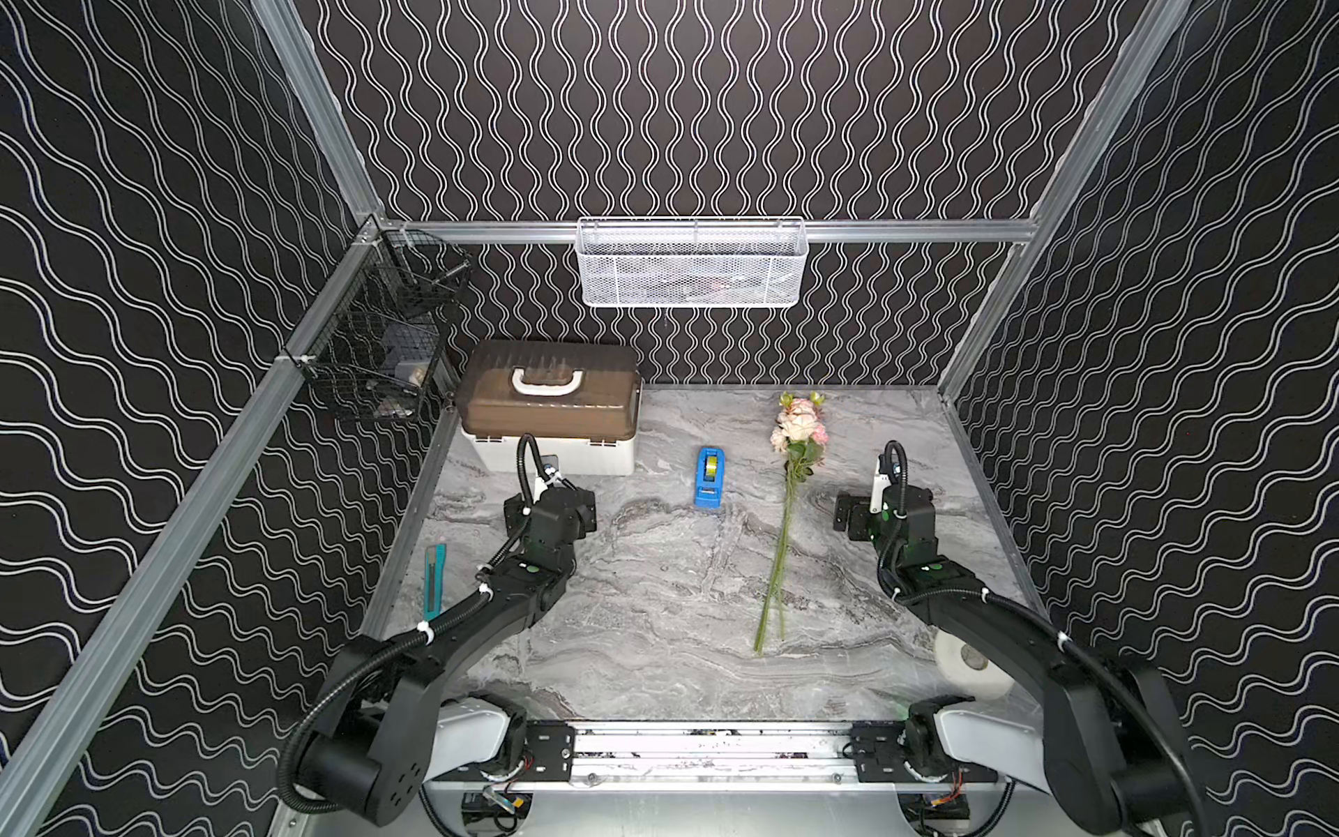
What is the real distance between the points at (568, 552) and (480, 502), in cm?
41.2
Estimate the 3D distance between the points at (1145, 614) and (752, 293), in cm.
74.4
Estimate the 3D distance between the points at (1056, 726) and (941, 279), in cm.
86.0
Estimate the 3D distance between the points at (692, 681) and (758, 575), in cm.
21.5
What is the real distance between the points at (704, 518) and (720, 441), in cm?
19.9
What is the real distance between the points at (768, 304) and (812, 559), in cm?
47.1
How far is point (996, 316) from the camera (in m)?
1.071
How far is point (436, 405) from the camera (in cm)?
121.4
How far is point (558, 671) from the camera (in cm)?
83.8
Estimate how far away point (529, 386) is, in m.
0.932
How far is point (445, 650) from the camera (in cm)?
48.0
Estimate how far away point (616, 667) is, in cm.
83.7
